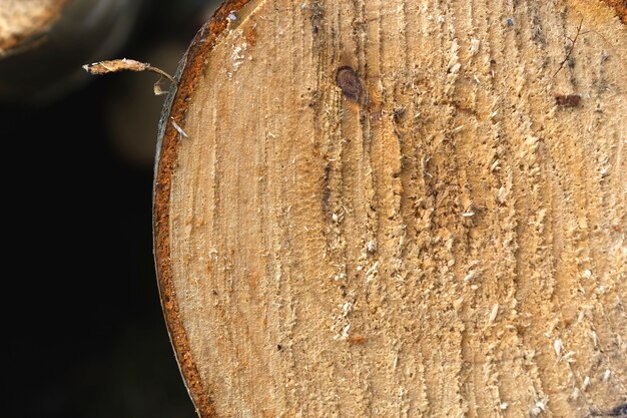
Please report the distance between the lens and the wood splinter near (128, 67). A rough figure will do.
36 cm
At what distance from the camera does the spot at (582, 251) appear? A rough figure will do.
35 cm
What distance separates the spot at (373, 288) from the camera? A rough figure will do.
35 cm
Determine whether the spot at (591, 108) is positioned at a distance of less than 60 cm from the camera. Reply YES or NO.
YES
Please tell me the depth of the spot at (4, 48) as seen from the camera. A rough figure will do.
36 cm
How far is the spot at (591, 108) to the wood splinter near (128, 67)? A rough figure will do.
20 cm
